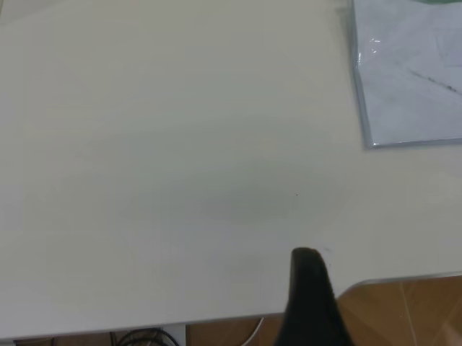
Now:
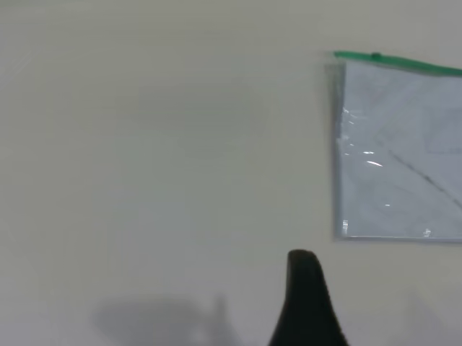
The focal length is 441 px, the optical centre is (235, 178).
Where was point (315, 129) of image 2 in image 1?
[333, 59]
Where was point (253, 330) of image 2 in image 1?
[291, 231]
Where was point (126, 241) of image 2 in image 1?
[166, 166]
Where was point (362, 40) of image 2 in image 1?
out of view
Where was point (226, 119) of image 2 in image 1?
[248, 60]
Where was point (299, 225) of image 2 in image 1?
[326, 139]
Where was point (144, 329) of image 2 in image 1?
[188, 236]
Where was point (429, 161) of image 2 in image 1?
[449, 72]
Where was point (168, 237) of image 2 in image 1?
[204, 160]
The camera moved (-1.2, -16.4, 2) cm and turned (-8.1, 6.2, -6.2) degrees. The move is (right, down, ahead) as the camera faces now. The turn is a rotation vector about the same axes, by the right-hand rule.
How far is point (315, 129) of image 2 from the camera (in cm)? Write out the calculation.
In image 1: (333, 59)
Lens distortion: small
Without the rotation = (333, 59) rotated by (8.1, -6.2, 6.2) degrees = (303, 2)
Disparity in y = 2 - 129 = -127 px
Pixels from centre = 2 - 178 = -176 px
Depth = (focal length · move down - pixels from centre · move ahead) / disparity = (441 · (-16.4) - (-176) · 2) / (-127) = (-7232.4 - (-352)) / (-127) = -6880.4 / (-127) = 54.2 cm
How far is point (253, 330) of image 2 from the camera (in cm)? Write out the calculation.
In image 1: (291, 231)
Lens distortion: small
Without the rotation = (291, 231) rotated by (8.1, -6.2, 6.2) degrees = (240, 171)
Disparity in y = 171 - 330 = -159 px
Pixels from centre = 171 - 178 = -7 px
Depth = (focal length · move down - pixels from centre · move ahead) / disparity = (441 · (-16.4) - (-7) · 2) / (-159) = (-7232.4 - (-14)) / (-159) = -7218.4 / (-159) = 45.4 cm
